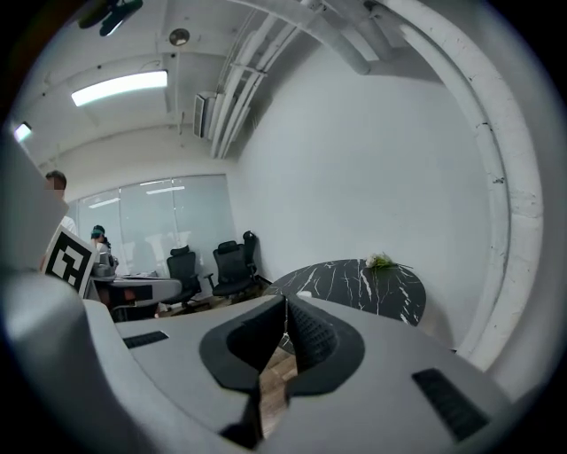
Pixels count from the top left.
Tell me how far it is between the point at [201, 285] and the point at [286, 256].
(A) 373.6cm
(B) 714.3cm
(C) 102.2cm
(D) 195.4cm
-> D
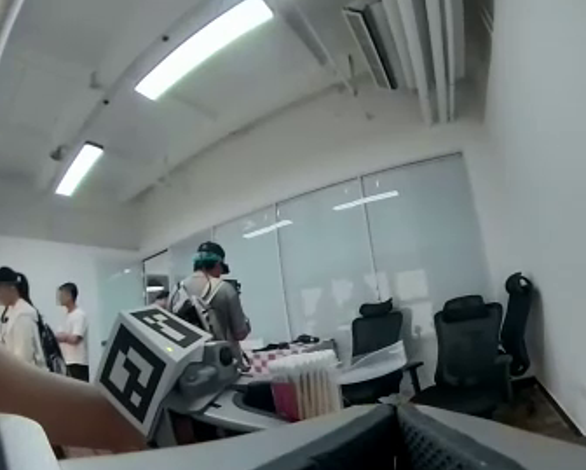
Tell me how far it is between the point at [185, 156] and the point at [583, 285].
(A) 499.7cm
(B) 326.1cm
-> A
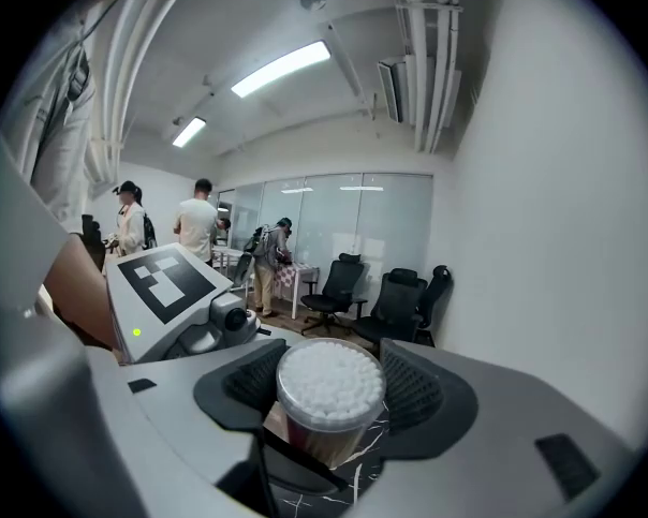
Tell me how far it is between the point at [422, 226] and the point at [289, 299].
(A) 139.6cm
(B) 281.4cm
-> B
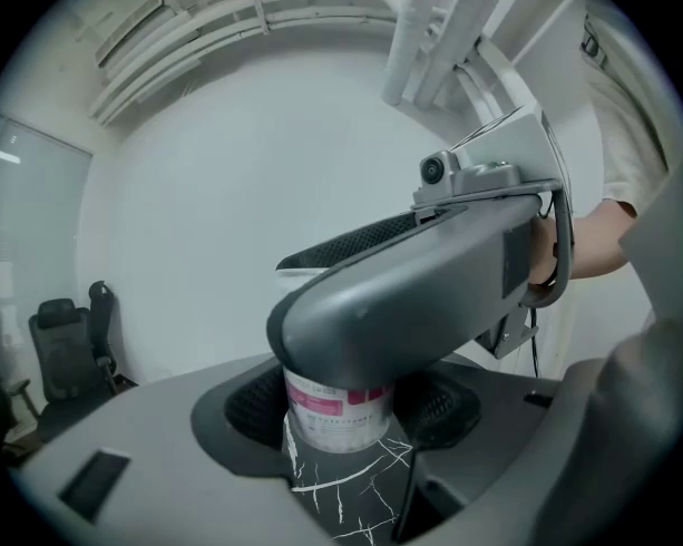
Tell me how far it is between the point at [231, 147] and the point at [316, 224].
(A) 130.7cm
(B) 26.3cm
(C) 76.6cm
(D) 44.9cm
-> C
